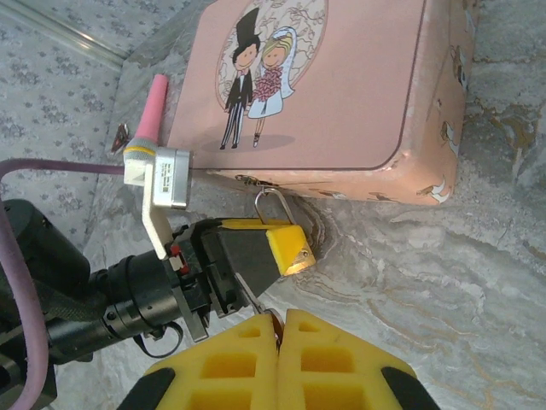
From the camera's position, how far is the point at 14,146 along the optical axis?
63.5 cm

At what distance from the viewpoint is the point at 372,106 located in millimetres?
177

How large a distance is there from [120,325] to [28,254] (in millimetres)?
78

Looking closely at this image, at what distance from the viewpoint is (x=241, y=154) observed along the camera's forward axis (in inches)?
9.65

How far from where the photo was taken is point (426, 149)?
6.77 inches

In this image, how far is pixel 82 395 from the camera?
1.728 ft

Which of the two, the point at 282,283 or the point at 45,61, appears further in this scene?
the point at 45,61

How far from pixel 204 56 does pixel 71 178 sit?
1.776ft

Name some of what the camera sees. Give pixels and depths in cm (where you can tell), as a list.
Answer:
- key (260, 307)
- small brass padlock (299, 262): 26.5 cm

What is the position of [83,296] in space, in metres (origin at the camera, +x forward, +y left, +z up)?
(0.215, 0.124, -0.059)

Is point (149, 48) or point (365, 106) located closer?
point (365, 106)

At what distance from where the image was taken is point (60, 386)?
590 millimetres

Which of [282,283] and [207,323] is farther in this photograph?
[282,283]

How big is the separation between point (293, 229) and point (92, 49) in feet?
2.435

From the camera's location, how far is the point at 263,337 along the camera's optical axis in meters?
0.076

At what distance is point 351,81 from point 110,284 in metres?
0.206

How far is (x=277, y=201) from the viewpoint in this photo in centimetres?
32.7

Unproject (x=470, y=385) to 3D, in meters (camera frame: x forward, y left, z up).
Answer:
(0.191, -0.114, -0.104)
